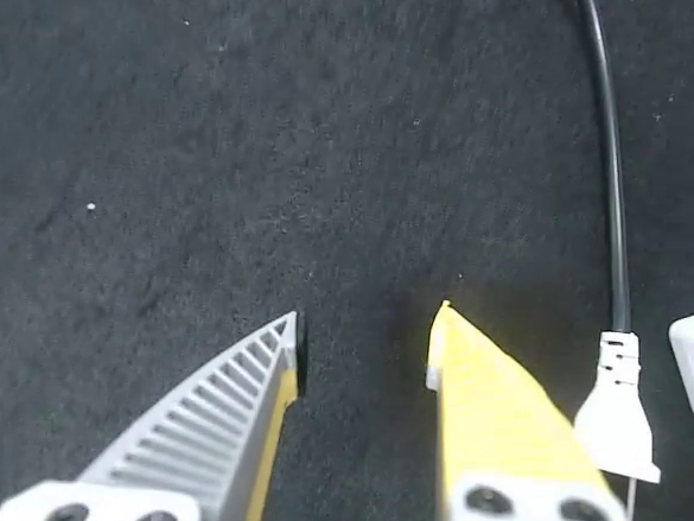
**Question:** depth from camera for the white plug @ column 616, row 413
[cm] Round it. Tell me briefly.
**Answer:** 15 cm or so.

**Question:** In three-dimensional space, how far apart are the spot at column 191, row 214 and the spot at column 218, row 485? [cm] Round it. Tell me briefly.
**Answer:** About 10 cm apart.

**Question:** What is the depth value of the spot at column 218, row 485? [cm] Round it. Tell me briefly.
**Answer:** Somewhere near 8 cm.

**Question:** What depth does the camera see the spot at column 191, row 214 at? [cm] Round it. Tell me briefly.
**Answer:** 16 cm.

**Question:** Depth comparison between the spot at column 307, row 444 and the spot at column 259, row 407: which is farther? Tell me briefly.
**Answer:** The spot at column 307, row 444, by depth.

